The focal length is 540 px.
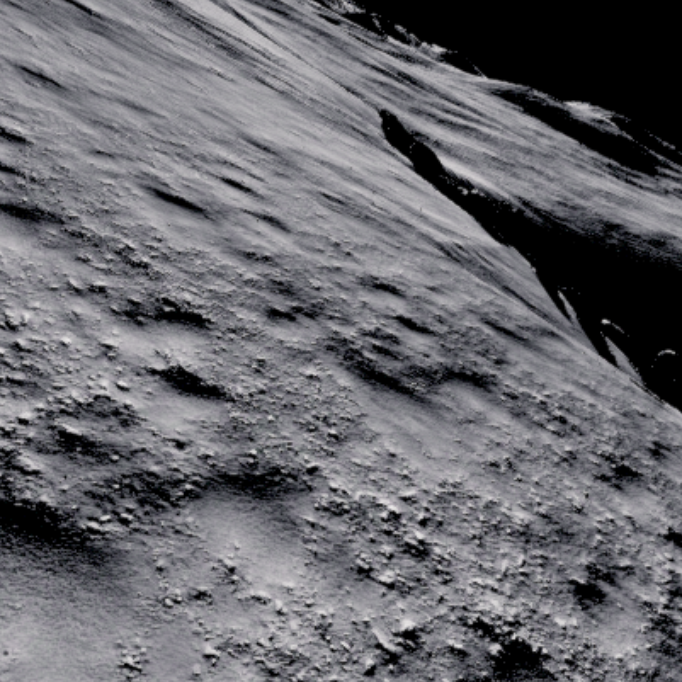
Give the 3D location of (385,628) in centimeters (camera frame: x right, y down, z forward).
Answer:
(28, 193, 360)

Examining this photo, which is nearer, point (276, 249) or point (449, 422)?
point (449, 422)

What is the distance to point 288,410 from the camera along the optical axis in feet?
16.5

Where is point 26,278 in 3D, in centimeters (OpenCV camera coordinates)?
(-293, -58, 478)

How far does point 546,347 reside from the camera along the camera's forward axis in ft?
32.6

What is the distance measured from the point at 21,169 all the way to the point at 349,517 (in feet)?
18.9

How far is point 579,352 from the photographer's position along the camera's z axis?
414 inches

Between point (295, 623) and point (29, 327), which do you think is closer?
point (295, 623)

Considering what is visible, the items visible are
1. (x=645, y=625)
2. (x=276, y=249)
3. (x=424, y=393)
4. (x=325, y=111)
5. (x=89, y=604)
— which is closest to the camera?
(x=89, y=604)

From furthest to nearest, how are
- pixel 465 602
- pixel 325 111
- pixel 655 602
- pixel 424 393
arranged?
1. pixel 325 111
2. pixel 424 393
3. pixel 655 602
4. pixel 465 602

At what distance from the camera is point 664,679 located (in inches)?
177

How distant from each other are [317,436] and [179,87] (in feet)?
38.3

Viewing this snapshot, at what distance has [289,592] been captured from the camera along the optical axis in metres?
3.46

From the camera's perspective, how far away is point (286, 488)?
4202mm

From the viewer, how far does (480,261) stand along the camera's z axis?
1375 cm

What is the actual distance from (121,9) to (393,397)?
1838cm

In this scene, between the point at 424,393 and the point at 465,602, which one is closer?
the point at 465,602

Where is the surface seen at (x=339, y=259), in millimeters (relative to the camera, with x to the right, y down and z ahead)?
(-74, -1292, 8858)

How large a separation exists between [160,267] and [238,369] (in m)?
1.78

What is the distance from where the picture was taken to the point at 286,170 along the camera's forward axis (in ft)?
38.6

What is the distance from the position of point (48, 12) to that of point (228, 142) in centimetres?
657

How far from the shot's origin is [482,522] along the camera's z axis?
198 inches

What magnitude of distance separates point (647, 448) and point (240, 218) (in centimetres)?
683
